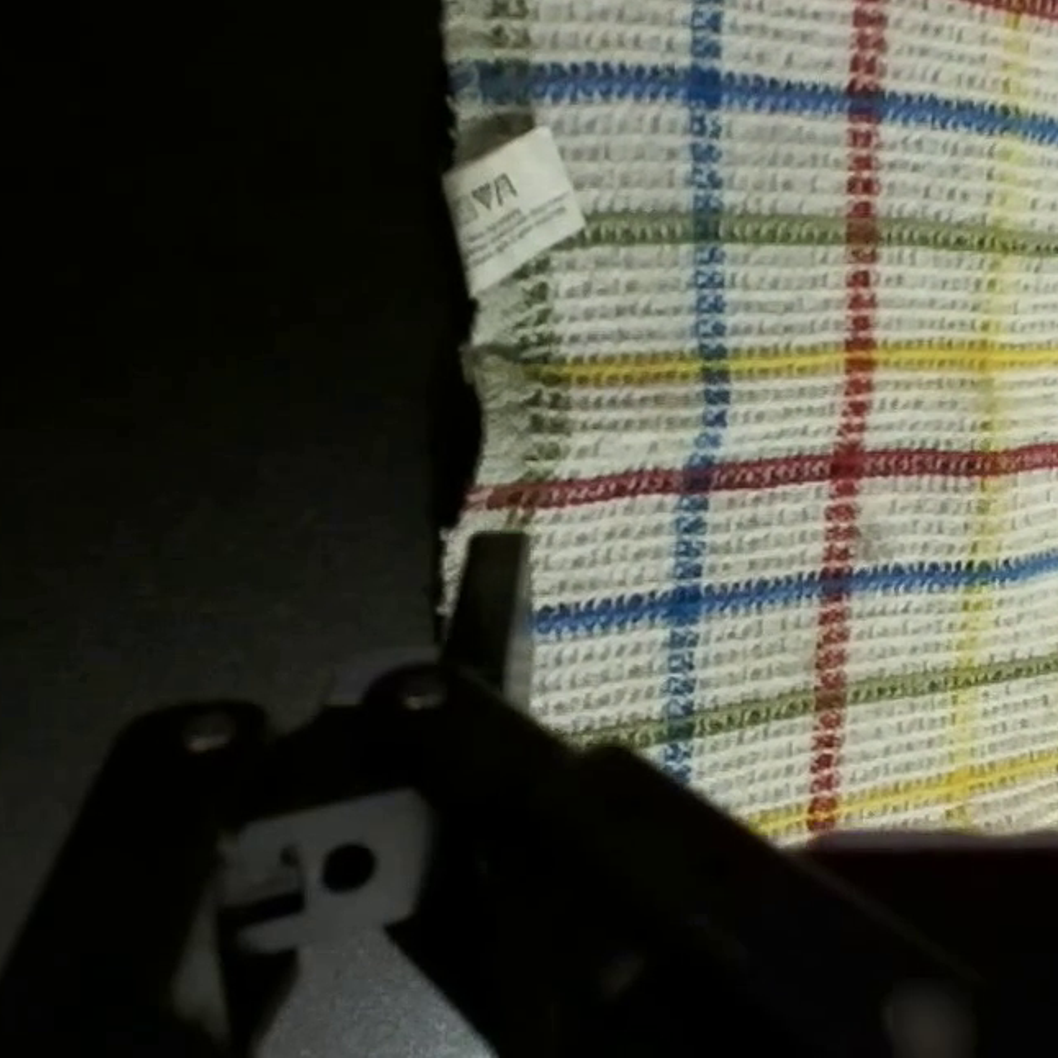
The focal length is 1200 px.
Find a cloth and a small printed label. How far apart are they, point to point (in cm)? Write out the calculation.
Cloth: at (926, 370), depth ≈ 28.9 cm
Small printed label: at (515, 207), depth ≈ 23.1 cm
Offset across the image ≈ 9.7 cm
Depth offset = 28.9 − 23.1 = 5.8 cm
Distance = √(offset across the image² + depth offset²) = √(9.7² + 5.8²) = 11.3 cm
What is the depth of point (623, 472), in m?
0.25
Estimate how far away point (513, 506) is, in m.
0.24
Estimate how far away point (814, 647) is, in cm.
28.6
